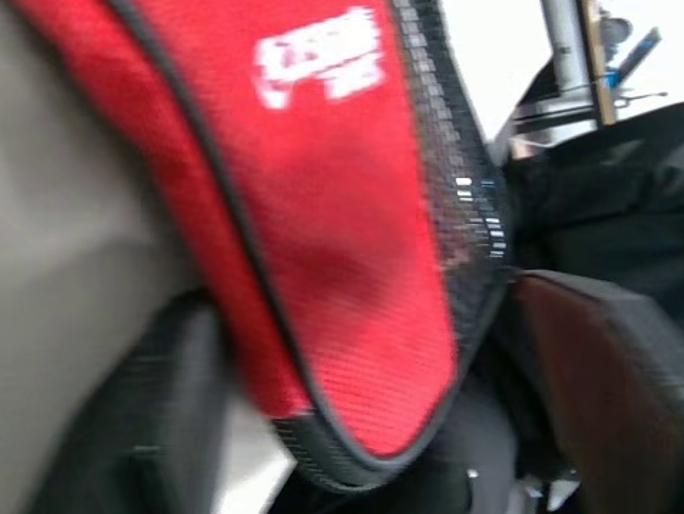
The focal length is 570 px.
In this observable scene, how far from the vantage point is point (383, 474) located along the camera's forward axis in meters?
0.109

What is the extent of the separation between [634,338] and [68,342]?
0.078 meters

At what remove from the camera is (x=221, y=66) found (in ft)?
0.269

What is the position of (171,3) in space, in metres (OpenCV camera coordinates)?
(-0.024, -0.035, 0.076)

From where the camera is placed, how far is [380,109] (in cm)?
12.3

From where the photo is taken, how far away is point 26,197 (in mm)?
78

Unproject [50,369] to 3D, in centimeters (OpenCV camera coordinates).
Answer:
(-4.1, 1.6, 8.0)

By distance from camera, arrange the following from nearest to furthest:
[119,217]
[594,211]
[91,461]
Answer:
[91,461] → [119,217] → [594,211]

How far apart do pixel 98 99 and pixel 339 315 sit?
2.07 inches

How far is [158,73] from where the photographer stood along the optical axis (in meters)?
0.074

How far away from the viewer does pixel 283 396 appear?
0.091 m

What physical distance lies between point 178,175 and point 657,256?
36.47 inches

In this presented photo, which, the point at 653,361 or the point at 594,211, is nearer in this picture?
the point at 653,361

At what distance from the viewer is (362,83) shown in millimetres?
117

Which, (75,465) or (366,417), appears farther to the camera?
(366,417)

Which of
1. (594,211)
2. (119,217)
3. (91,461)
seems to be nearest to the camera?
(91,461)

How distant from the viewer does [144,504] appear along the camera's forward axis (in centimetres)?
6.4

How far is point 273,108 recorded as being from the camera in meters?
0.091

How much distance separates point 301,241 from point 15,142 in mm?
45

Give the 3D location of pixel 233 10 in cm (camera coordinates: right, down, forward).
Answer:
(-1.7, -3.8, 8.6)

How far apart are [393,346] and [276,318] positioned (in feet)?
0.122

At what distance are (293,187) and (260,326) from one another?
0.023m

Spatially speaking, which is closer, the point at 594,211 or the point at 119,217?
the point at 119,217
